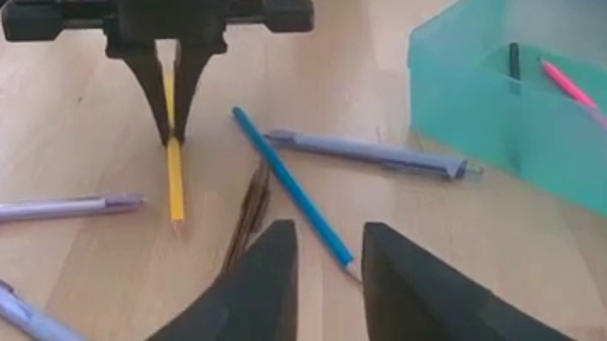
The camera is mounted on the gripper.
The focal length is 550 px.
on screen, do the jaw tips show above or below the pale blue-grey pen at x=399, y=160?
In the image, the jaw tips are below the pale blue-grey pen at x=399, y=160.
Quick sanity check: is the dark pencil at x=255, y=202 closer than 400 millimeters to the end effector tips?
Yes
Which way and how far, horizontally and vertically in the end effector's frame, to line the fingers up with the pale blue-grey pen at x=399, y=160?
Go 6.8 centimeters to the right and 6.4 centimeters down.
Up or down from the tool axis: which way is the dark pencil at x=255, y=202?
In the tool frame, the vertical direction toward the dark pencil at x=255, y=202 is down.
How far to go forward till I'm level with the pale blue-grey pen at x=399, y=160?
About 23.9 centimeters.
